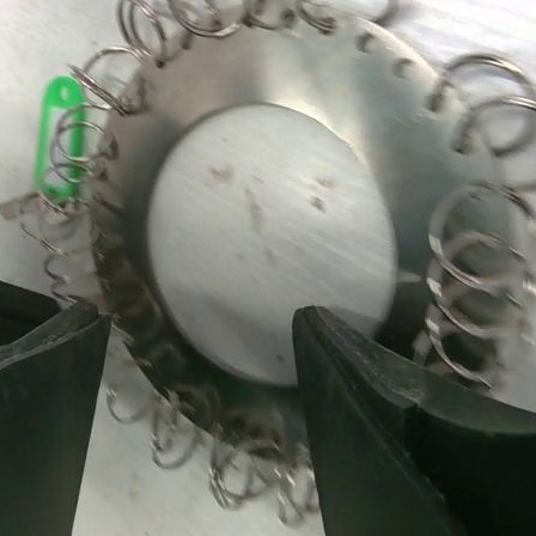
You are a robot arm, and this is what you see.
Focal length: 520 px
> The green tag: nearer than 20 cm to the end effector's fingertips?
yes
